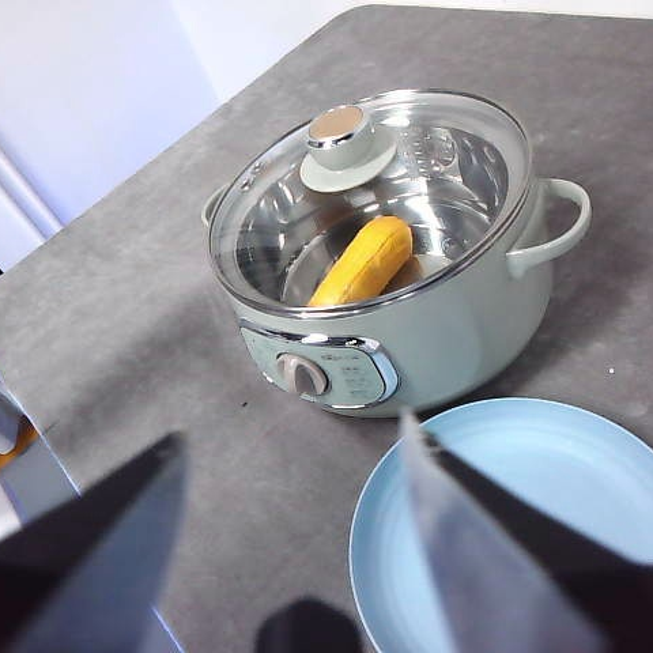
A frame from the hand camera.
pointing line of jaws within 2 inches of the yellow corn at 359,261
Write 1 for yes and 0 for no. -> 0
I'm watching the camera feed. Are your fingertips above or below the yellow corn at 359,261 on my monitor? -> The fingertips appear below the yellow corn at 359,261 in the picture.
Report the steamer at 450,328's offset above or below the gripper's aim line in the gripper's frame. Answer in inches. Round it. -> The up/down offset of the steamer at 450,328 from the tool axis, in the gripper's frame, is 3 inches down.
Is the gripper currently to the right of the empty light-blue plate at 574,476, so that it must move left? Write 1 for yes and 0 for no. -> 0
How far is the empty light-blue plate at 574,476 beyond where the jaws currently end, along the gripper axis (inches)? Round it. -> 8 inches along the approach axis.
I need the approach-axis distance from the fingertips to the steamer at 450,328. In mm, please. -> 244 millimeters.
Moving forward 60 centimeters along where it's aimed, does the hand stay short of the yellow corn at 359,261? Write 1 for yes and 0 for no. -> 0
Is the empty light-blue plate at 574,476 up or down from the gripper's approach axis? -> It's down in the gripper's frame.
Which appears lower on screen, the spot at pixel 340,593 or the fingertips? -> The spot at pixel 340,593 is lower in the 2D image.
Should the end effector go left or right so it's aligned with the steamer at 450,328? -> Right, judging by the image.
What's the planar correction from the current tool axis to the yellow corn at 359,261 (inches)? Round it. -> Shift 2 inches to the right and 2 inches down.
